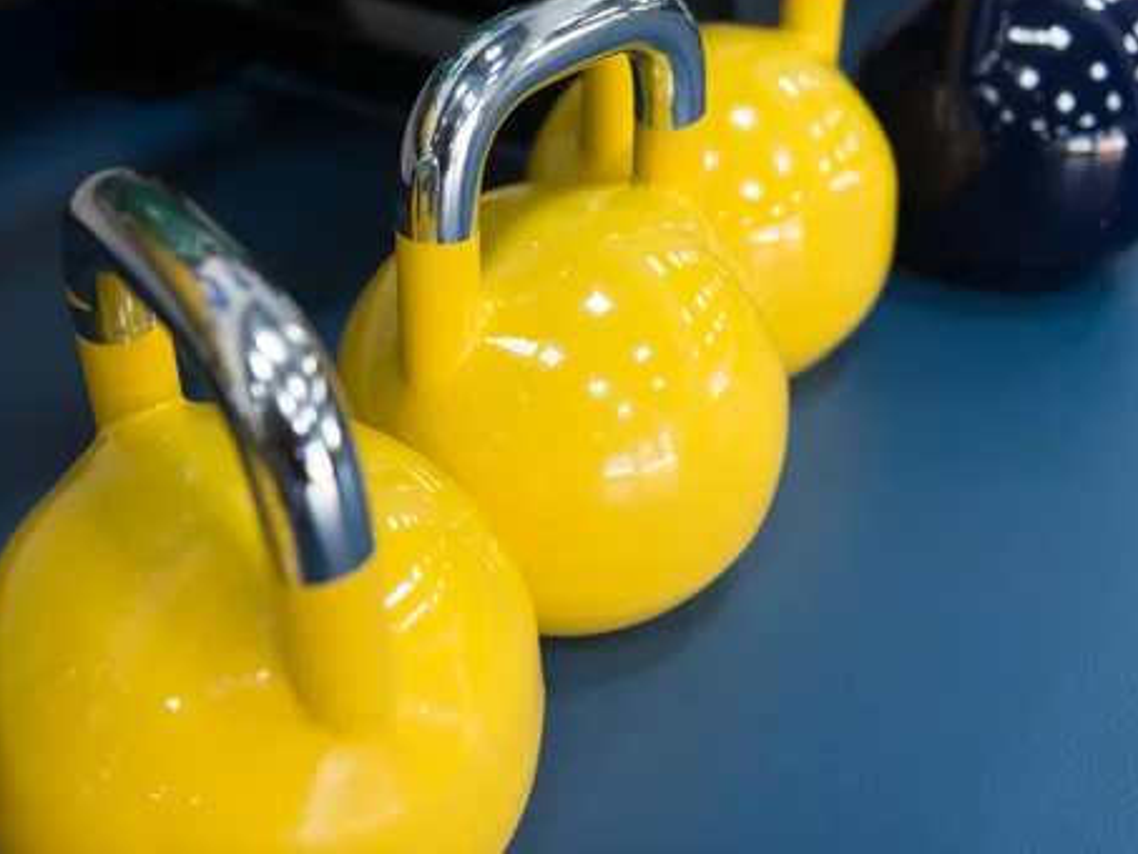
(1) Planning a pinch grasp: is the yellow kettlebell at <576, 325> narrower than the 0.08m finger gap? Reply YES or NO.
Solution: NO
(2) Give me the depth of the yellow kettlebell at <576, 325>. A rough figure will do. Use a full sentence.
Solution: The yellow kettlebell at <576, 325> appears at a camera distance of 0.93m.
(3) Guess the length of the yellow kettlebell at <576, 325>. A rough figure will do. Use a full sentence.
Solution: The true length of the yellow kettlebell at <576, 325>, not its pixel size, is 0.27m.
(4) How far into the scene is the kettlebell handle at <229, 355>, counting from the camera? A rough figure will do. Use a full sentence.
Solution: The range from the camera to the kettlebell handle at <229, 355> is 0.72m.
